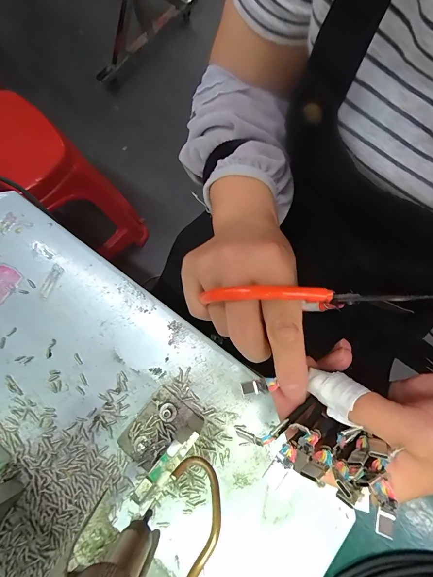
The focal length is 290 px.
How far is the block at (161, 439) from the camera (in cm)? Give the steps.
Endpoints: (199, 415), (131, 499)
Actual span ≈ 6.9 cm
Apparent span = √((199 − 131)² + (499 − 415)²) = 108 px
Depth = focal length × actual span / apparent span = 290 × 6.9 / 108 = 18.5 cm
